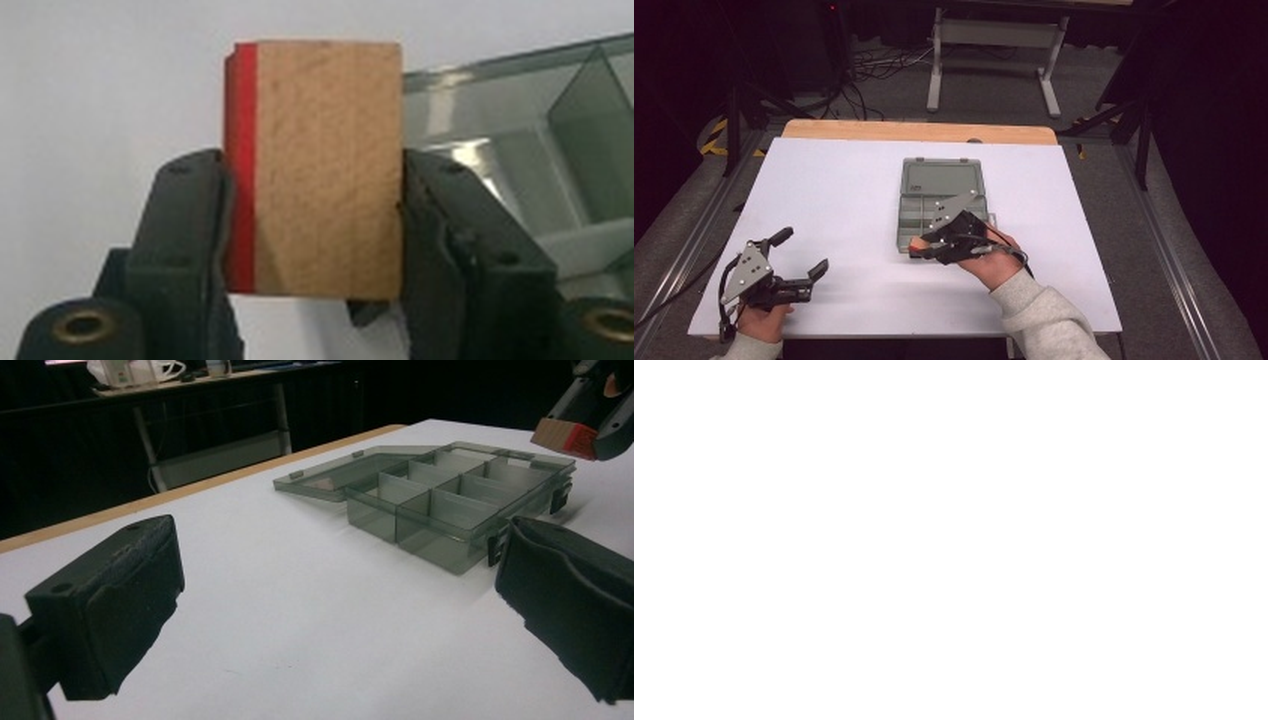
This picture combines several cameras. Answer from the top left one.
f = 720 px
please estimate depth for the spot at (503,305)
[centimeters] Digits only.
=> 7.3
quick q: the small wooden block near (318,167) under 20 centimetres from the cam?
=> yes
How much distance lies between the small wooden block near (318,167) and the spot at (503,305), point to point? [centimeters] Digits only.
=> 2.5
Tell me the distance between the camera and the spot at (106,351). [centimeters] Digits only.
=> 6.2
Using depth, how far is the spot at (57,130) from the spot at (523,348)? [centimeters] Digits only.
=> 17.5
